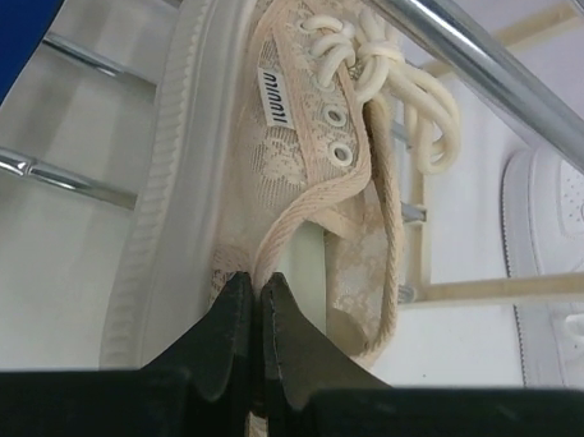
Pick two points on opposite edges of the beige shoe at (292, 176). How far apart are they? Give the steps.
Actual span: about 9.0 cm
Endpoints: (155, 144), (399, 201)
Span in pixels = sqrt((399 - 155)^2 + (201 - 144)^2) = 251 px
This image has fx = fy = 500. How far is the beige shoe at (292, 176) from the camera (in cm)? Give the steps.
Distance = focal length * actual span / span in pixels = 500 * 9.0 / 251 = 17.9 cm
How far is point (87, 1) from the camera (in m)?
0.258
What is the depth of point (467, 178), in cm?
45.1
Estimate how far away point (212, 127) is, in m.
0.158
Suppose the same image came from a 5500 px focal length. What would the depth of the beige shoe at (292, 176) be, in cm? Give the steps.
Distance = focal length * actual span / span in pixels = 5500 * 9.0 / 251 = 197.2 cm
